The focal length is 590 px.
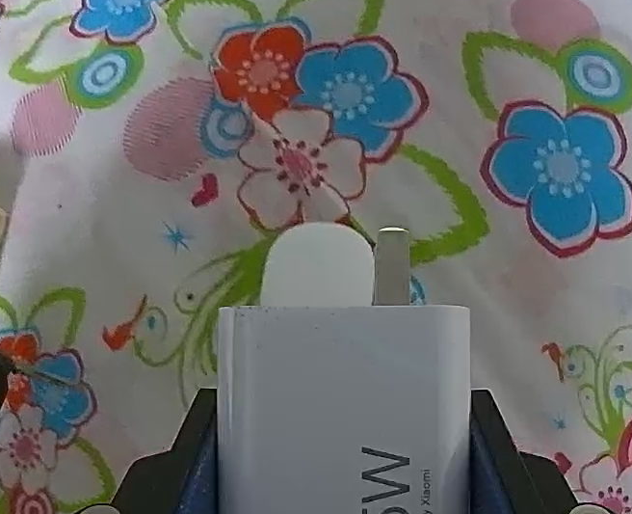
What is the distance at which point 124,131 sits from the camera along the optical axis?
0.308 meters

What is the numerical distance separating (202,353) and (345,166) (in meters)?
0.111

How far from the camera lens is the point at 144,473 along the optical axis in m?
0.090

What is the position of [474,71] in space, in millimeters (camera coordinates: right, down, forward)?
(83, -98, 296)

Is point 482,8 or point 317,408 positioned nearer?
point 317,408

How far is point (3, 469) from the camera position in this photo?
0.249 m

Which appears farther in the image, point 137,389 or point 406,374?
point 137,389

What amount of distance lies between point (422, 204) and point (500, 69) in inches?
3.66

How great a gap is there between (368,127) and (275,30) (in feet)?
0.292

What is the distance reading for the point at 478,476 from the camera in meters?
0.094

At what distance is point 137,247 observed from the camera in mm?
282

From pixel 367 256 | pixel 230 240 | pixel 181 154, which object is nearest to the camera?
pixel 367 256

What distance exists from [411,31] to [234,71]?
0.331ft

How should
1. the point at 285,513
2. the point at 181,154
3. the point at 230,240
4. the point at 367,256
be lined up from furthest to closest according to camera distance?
the point at 181,154, the point at 230,240, the point at 367,256, the point at 285,513

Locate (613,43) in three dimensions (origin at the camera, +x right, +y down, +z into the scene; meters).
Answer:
(0.170, -0.123, 0.295)

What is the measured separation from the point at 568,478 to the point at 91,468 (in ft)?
0.687

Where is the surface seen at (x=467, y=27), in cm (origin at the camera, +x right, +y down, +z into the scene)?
(8.4, -12.9, 30.8)

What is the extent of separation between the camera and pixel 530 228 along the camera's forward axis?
0.857 ft

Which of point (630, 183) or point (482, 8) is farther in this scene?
point (482, 8)

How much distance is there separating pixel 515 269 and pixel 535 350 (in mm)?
38

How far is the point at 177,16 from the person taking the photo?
13.30 inches

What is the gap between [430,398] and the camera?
99 millimetres

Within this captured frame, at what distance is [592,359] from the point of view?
9.29 inches
